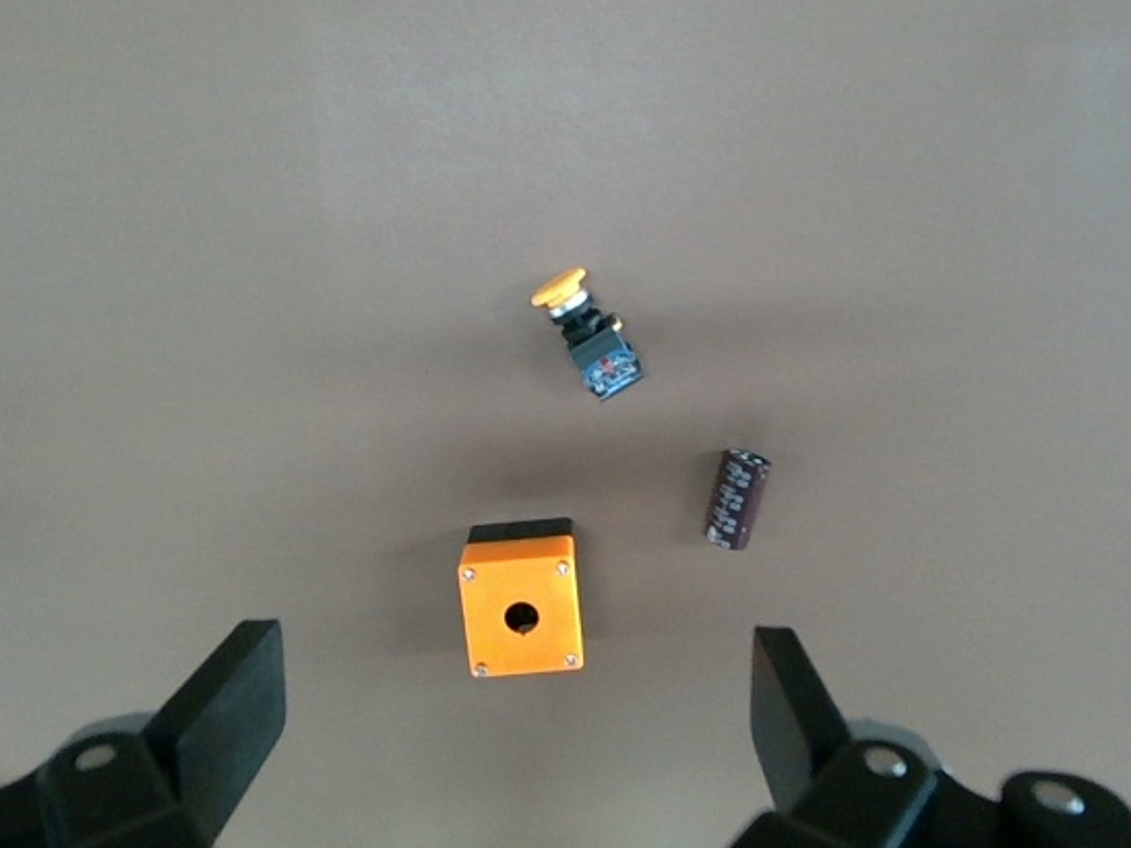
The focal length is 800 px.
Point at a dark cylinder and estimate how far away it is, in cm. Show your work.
Location: (741, 480)
Edge pixels: (724, 546), (748, 452)
Size in pixels = √((748 - 724)² + (546 - 452)²) = 97 px
Physical size ≈ 6.4 cm
Depth = focal length · physical size / size in pixels = 800 · 6.4 / 97 = 52.8 cm
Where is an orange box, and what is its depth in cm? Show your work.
Location: (520, 567)
Edge pixels: (513, 522), (525, 672)
Size in pixels = √((525 - 513)² + (672 - 522)²) = 150 px
Physical size ≈ 9.5 cm
Depth = focal length · physical size / size in pixels = 800 · 9.5 / 150 = 50.7 cm
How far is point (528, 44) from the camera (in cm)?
49.0
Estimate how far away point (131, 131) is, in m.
0.496
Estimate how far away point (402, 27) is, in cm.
48.7
